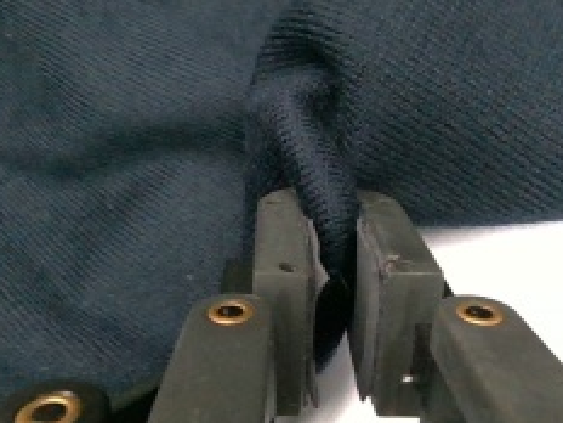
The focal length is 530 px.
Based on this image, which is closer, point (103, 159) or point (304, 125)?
point (304, 125)

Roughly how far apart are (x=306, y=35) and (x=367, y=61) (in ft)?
0.042

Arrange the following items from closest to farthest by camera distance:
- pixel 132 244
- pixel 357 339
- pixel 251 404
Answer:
pixel 251 404 < pixel 357 339 < pixel 132 244

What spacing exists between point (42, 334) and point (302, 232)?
72 millimetres

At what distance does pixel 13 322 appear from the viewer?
0.127 metres

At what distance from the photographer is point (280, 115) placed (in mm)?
102

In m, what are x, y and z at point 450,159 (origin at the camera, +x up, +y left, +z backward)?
(0.010, -0.034, -0.105)

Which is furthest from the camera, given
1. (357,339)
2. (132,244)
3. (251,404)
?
(132,244)

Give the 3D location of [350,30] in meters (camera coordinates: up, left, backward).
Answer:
(0.034, -0.013, -0.099)

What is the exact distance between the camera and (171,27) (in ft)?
0.507

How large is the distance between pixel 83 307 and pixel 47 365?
1.5cm

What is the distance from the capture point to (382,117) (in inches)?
3.99

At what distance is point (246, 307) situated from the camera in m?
0.076

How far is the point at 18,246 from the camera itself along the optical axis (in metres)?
0.138

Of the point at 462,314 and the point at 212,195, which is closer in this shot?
the point at 462,314

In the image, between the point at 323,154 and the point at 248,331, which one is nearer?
the point at 248,331

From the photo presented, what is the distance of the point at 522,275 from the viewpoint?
131 millimetres

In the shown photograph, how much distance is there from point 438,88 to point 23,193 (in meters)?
0.112

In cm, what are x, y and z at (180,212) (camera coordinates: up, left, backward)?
(0.0, 2.5, -13.3)

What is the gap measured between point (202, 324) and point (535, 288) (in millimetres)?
94

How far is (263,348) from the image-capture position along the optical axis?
0.068 meters

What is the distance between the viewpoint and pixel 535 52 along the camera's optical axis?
0.104 m

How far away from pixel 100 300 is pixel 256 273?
6.1cm
